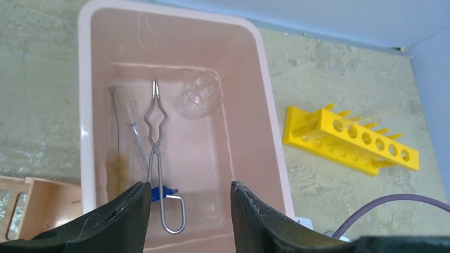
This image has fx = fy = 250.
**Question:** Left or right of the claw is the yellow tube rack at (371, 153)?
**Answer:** Right, that's it.

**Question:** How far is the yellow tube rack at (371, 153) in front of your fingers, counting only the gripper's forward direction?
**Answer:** 7.7 in or so.

